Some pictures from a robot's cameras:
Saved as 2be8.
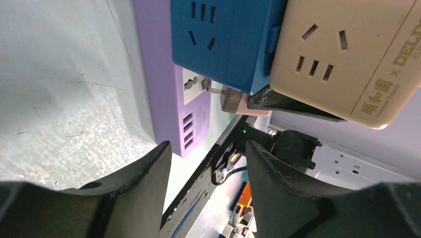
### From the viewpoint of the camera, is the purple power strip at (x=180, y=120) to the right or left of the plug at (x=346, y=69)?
left

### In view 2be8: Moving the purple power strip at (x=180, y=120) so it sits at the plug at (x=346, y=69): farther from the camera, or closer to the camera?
closer

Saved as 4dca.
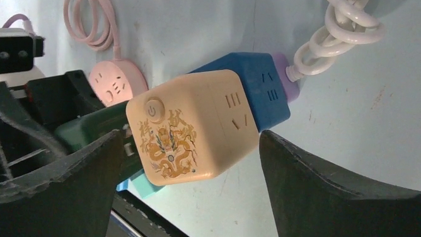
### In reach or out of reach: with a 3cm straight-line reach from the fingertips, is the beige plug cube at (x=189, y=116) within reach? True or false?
true

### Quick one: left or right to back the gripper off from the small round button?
right

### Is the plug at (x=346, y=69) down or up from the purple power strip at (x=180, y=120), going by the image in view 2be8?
up

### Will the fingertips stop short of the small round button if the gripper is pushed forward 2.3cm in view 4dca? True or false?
false

